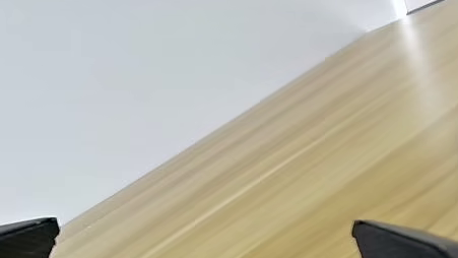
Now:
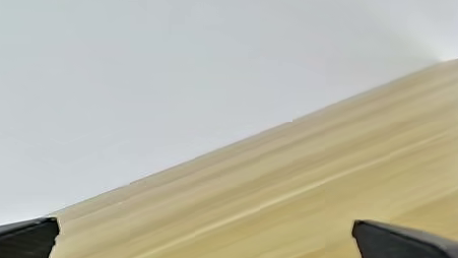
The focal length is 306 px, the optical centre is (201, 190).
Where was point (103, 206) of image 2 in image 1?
[77, 231]
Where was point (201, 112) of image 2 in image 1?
[155, 120]
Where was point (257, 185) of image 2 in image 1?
[218, 182]
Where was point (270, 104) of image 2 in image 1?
[220, 100]
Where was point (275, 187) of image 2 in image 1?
[234, 181]
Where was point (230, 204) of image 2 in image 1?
[196, 206]
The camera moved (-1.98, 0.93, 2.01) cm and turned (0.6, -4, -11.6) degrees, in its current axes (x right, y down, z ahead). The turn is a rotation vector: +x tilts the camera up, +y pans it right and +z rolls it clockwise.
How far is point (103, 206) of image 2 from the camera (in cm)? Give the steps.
Same point in image 1: (77, 231)
Lens distortion: small
With the camera's turn undone = (77, 231) rotated by (-0.6, 4, 11.6) degrees = (95, 210)
Shift in x = 95 - 103 = -8 px, too small to triangulate
Estimated depth ~ 56.9 cm
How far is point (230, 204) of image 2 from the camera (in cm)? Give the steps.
Same point in image 1: (196, 206)
Lens distortion: small
With the camera's turn undone = (196, 206) rotated by (-0.6, 4, 11.6) degrees = (214, 210)
Shift in x = 214 - 230 = -16 px
Pixels from centre = 214 - 201 = 13 px
Depth = (focal length * move right - pixels from centre * move ahead) / shift = (306 * (-1.98) - 13 * 2.01) / (-16) = (-605.88 - 26.13) / (-16) = -632.01 / (-16) = 39.5 cm
